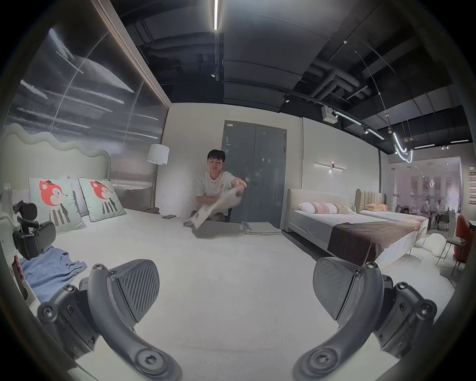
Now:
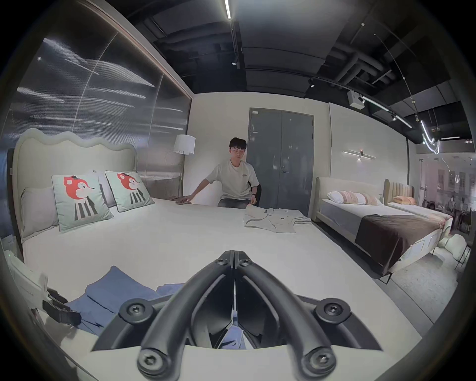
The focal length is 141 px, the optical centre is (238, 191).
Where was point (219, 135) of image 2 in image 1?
[193, 146]
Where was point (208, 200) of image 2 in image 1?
[179, 212]
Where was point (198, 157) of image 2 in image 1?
[171, 168]
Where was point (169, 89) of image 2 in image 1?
[148, 96]
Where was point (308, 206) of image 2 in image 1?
[280, 217]
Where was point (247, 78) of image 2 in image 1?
[224, 90]
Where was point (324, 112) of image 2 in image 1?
[297, 126]
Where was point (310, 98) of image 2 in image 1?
[285, 112]
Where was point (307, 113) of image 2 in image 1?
[280, 127]
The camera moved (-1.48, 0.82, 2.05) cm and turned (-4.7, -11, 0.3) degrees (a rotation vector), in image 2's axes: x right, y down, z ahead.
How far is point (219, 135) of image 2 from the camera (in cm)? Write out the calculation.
Same point in image 1: (193, 146)
Lens distortion: small
Corrected for the turn = (193, 146) rotated by (4.7, 11, -0.3) degrees = (220, 135)
Disparity in x = 220 - 219 = 1 px, too small to triangulate
Depth by eye ≈ 279.3 cm
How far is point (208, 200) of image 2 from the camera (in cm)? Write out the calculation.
Same point in image 1: (179, 212)
Lens distortion: small
Corrected for the turn = (179, 212) rotated by (4.7, 11, -0.3) degrees = (209, 200)
Disparity in x = 209 - 208 = 1 px, too small to triangulate
Depth by eye ≈ 285.4 cm
